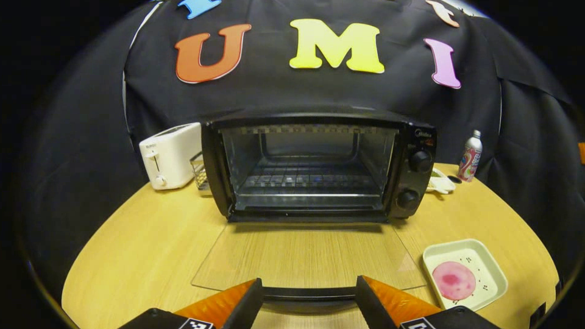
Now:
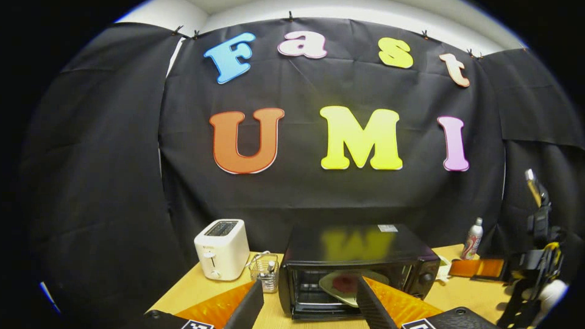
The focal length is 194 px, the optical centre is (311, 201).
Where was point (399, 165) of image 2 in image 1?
[380, 69]
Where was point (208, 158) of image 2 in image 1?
[170, 75]
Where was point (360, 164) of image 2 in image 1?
[334, 64]
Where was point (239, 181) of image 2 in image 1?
[200, 89]
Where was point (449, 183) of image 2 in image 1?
[440, 97]
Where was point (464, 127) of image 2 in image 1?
[454, 53]
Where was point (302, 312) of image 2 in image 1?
[244, 212]
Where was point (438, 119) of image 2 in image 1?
[425, 39]
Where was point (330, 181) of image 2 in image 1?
[300, 81]
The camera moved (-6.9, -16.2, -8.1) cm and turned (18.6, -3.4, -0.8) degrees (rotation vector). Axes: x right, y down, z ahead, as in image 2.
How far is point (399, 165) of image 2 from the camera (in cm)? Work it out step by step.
In image 1: (380, 69)
Lens distortion: too large to triangulate
Depth ~ 69.8 cm
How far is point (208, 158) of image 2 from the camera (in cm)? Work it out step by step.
In image 1: (170, 75)
Lens distortion: too large to triangulate
Depth ~ 66.2 cm
